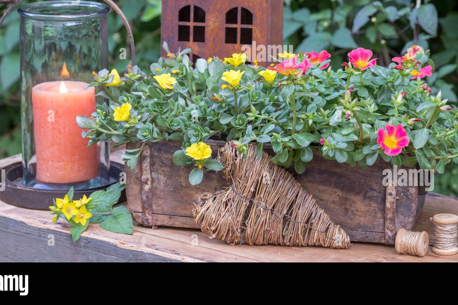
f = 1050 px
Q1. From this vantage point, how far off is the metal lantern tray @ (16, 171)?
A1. roughly 1253mm

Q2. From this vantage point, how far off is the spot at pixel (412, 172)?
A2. roughly 1041mm

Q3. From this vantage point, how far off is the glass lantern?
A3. roughly 1149mm

